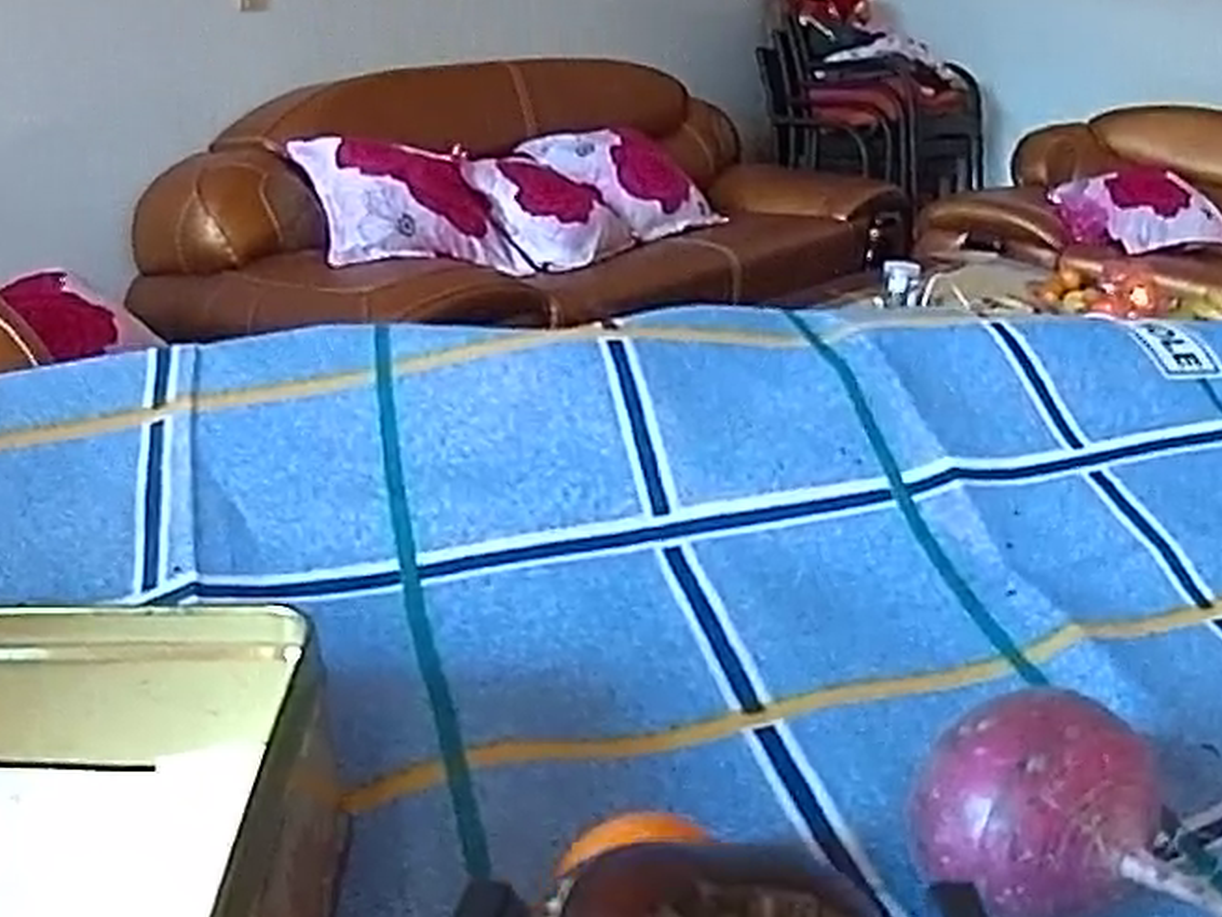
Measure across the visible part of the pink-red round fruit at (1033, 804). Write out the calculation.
Real span ~ 4.2 cm
Edges: (935, 743), (1122, 859)
Apparent span = sqrt((1122 - 935)**2 + (859 - 743)**2) = 220 px
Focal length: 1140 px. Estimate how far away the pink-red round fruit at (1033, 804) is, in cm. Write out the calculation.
Distance from the camera = focal length * real span / apparent span = 1140 * 4.2 / 220 = 21.8 cm
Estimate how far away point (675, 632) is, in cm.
30.9
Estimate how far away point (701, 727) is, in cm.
28.3
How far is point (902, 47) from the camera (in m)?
3.572
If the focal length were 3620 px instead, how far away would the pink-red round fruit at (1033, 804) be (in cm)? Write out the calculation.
Distance from the camera = focal length * real span / apparent span = 3620 * 4.2 / 220 = 69.1 cm
